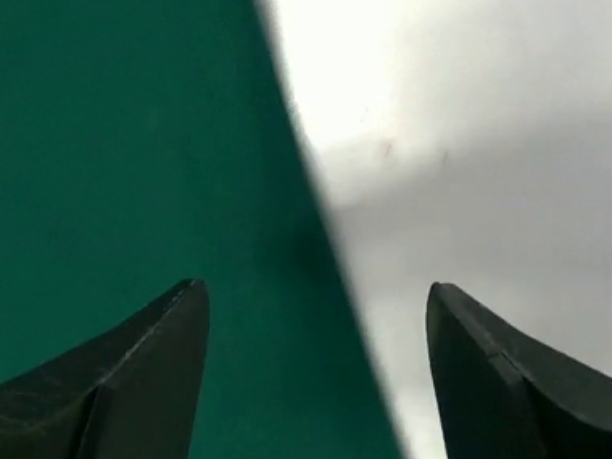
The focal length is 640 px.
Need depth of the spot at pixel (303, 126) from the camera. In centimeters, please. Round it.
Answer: 19 centimeters.
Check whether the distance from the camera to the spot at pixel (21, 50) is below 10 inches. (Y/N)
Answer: Y.
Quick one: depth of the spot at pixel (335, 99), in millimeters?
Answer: 183 millimeters.
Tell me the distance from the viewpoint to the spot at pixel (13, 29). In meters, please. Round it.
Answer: 0.20 meters.
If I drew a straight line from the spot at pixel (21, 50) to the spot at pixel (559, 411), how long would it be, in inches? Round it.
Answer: 7 inches.
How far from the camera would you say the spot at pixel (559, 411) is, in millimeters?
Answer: 72 millimeters.
